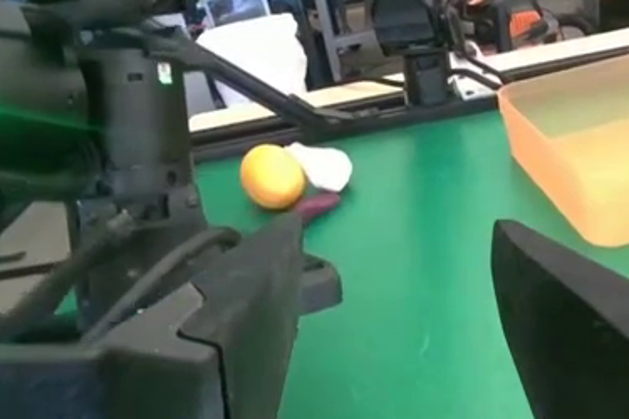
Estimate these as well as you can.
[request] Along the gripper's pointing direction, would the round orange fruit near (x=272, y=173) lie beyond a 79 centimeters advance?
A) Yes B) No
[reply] B
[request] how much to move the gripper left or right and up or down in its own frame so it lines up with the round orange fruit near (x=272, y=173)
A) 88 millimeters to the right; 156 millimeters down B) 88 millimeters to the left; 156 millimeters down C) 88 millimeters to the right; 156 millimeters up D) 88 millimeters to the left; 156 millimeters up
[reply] B
